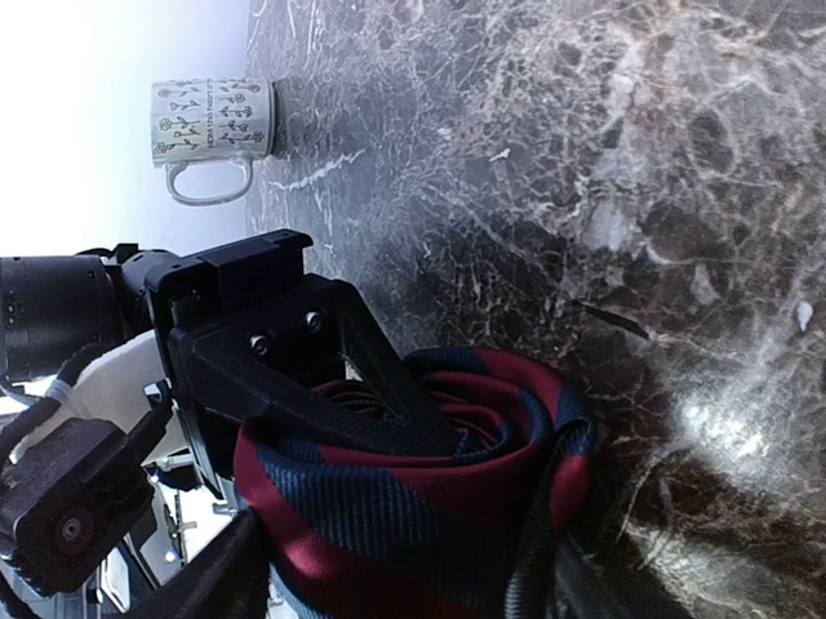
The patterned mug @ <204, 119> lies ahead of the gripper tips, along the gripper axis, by 322 mm.
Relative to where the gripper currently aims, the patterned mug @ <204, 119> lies 178 mm left and 93 mm up.
